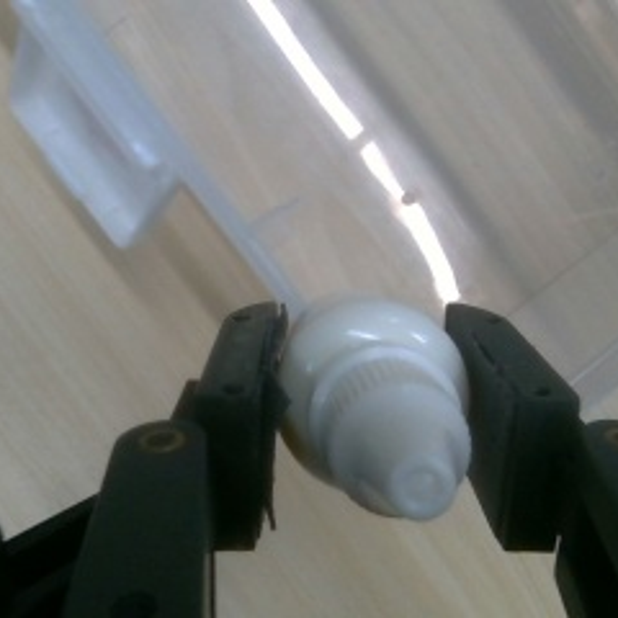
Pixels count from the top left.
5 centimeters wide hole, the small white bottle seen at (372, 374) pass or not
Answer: Yep
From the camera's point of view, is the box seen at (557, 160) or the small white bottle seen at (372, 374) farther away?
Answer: The box, it's more distant.
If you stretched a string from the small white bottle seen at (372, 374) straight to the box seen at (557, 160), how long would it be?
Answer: Approximately 230 millimeters.
